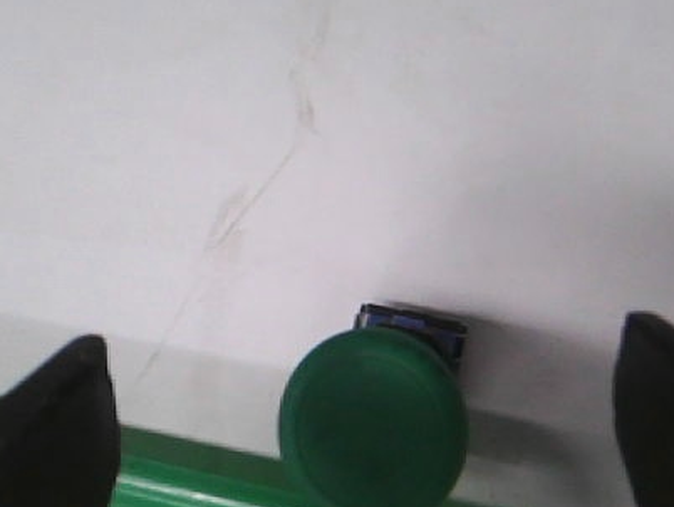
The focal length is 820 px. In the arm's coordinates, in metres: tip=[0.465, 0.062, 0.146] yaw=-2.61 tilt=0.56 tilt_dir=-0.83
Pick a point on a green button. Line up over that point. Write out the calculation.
Green button: pixel (371, 407)
Spot straight below the gripper: (409, 367)
Offset right in the image ≈ -0.007 m
Offset up in the image ≈ -0.008 m
Image right, in the arm's axes = (cos(yaw), sin(yaw)) = (cos(-2.61), sin(-2.61)) = (-0.862, -0.507)
Image up, in the arm's axes = (-sin(yaw), cos(yaw)) = (0.507, -0.862)
Move = offset right · image right + offset up · image up = -0.007 · (-0.862, -0.507) + (-0.008) · (0.507, -0.862) = (0.002, 0.010) m
New position = tip + move = (0.465, 0.062) + (0.002, 0.010) = (0.467, 0.072) m
Length of the move = √(0.002² + 0.010²) = 0.010 m
Lined up before moving (within 0.02 m)? 0.010 < 0.02, so yes
